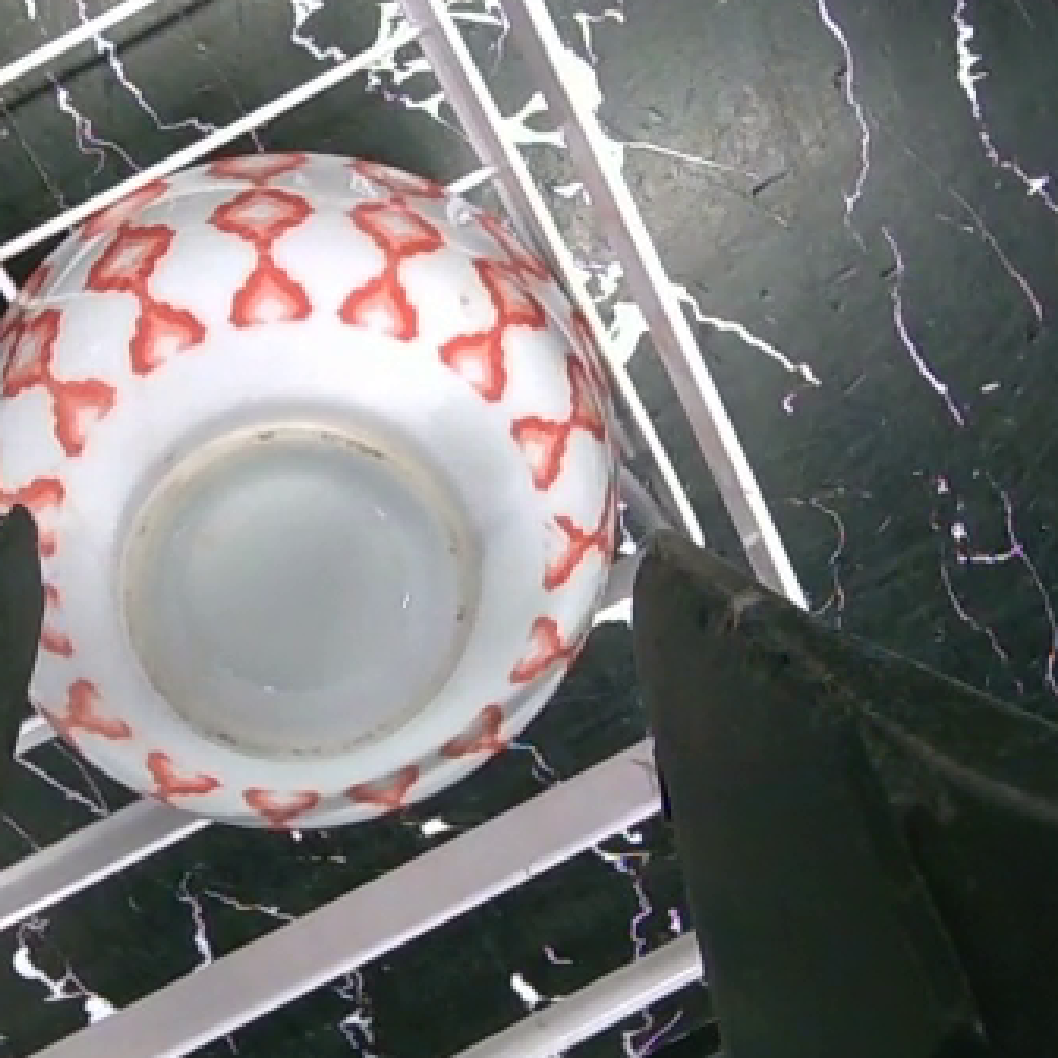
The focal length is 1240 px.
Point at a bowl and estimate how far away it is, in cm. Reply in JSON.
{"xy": [288, 410], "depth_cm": 16.6}
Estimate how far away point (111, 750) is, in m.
0.186
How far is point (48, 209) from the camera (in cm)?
25.1
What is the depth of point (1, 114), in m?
0.245
